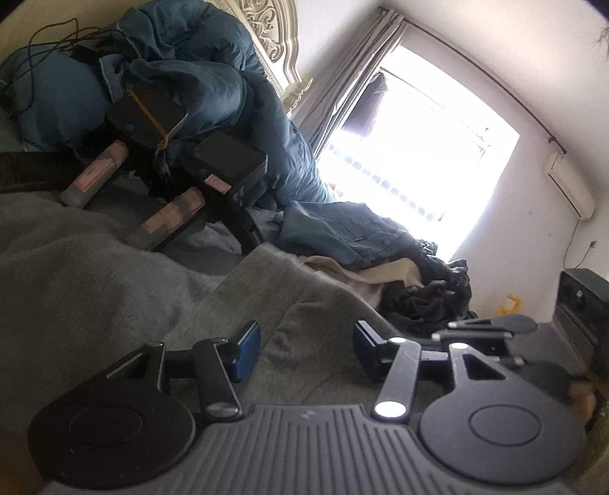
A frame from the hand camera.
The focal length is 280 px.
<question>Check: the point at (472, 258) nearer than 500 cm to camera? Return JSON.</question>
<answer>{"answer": true}</answer>
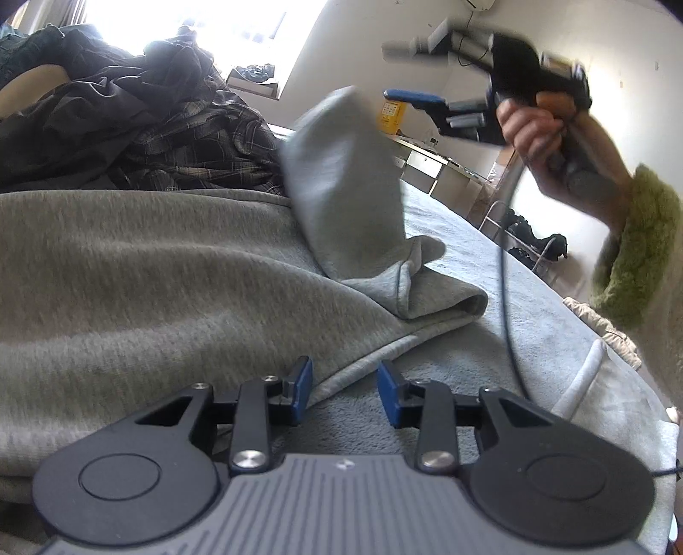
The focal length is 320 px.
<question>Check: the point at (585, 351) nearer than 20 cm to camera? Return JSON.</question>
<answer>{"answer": false}</answer>
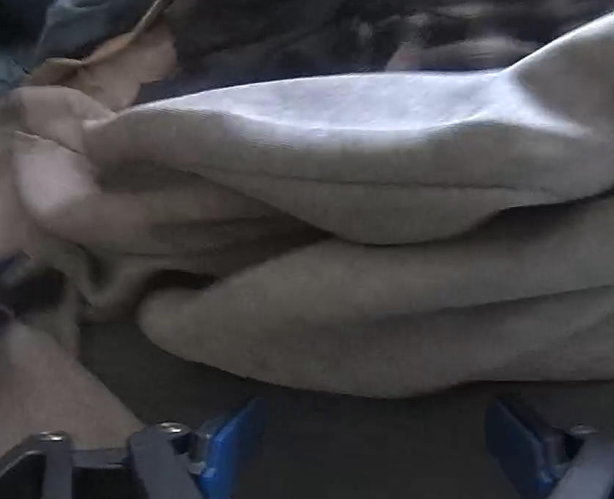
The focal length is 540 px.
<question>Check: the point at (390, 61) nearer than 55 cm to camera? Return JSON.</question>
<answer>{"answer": true}</answer>
